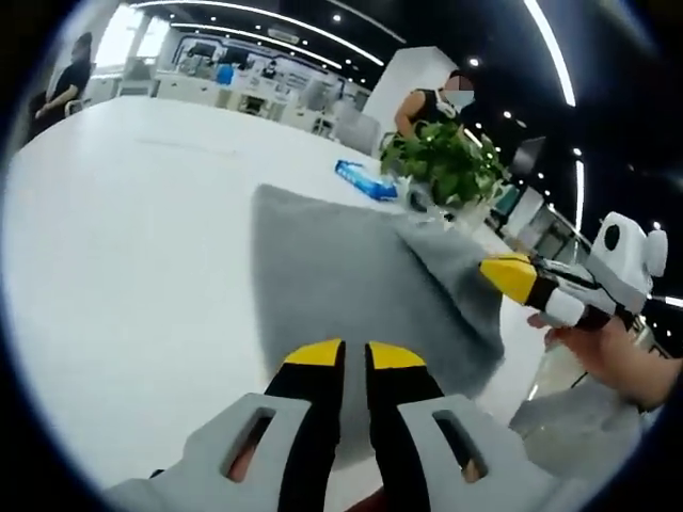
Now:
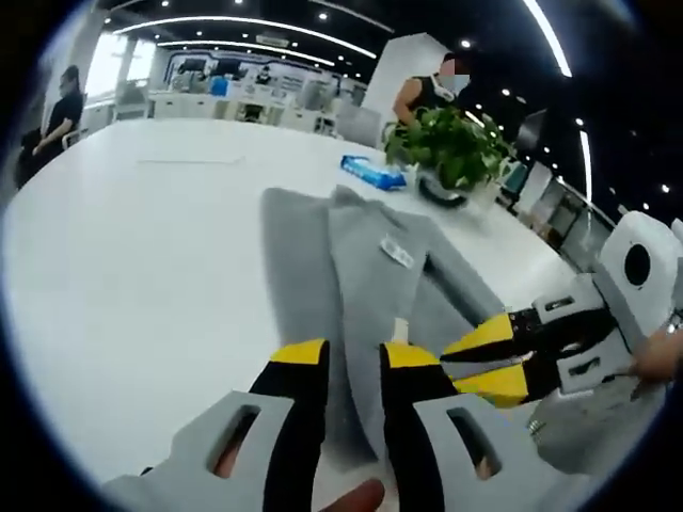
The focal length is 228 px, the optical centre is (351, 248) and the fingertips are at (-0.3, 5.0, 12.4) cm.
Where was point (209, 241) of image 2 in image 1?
[199, 231]
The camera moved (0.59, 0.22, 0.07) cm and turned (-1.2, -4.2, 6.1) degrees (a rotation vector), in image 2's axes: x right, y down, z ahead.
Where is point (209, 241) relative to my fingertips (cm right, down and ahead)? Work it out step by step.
Match in image 1: (199, 231)
Lens distortion: too large to triangulate
Depth ≈ 20.8 cm
Right of the camera ≈ -15.0 cm
Down from the camera ≈ -0.7 cm
From the fingertips = (right, down, depth) − fingertips = (-15.0, -0.7, 20.8) − (-0.3, 5.0, 12.4) = (-14.7, -5.7, 8.4) cm
Would the fingertips close on that exact spot? no
